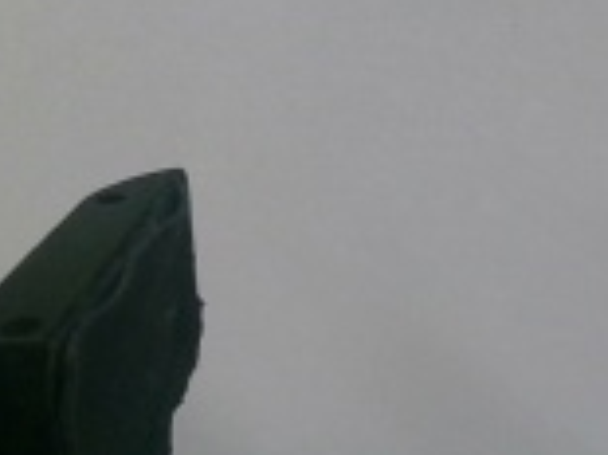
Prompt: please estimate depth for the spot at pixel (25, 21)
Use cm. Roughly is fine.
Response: Roughly 24 centimetres

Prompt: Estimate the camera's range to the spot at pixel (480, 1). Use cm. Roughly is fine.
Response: Roughly 31 centimetres

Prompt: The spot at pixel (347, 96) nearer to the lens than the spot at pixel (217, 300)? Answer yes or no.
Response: No

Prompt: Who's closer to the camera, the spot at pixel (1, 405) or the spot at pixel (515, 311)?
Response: The spot at pixel (1, 405)

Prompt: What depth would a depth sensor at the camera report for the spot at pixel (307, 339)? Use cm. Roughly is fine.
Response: Roughly 19 centimetres

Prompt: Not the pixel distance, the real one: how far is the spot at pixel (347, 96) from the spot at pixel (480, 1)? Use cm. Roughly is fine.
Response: Roughly 9 centimetres

